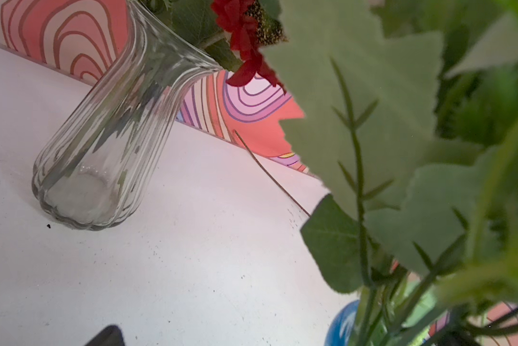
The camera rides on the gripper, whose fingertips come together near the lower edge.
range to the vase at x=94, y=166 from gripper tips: 26.8 centimeters
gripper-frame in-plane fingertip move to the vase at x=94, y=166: 17.0 centimeters left / 4.8 centimeters down
